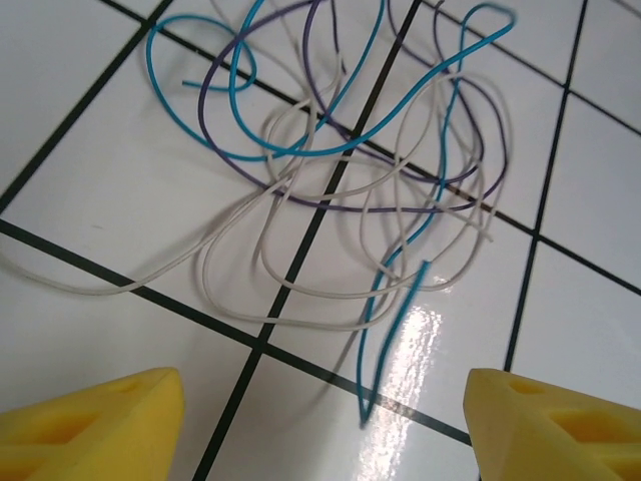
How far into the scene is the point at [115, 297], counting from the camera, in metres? It's roughly 0.135 m from the lens.
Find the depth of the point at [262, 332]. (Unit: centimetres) Roughly 14.5 cm from the viewpoint.
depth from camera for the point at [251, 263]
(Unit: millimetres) About 151 mm from the camera.
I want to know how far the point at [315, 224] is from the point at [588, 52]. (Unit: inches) They're about 8.5 in apart.
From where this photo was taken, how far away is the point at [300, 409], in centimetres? It's roughly 14.1 cm from the lens.
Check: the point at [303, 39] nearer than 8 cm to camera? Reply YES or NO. NO
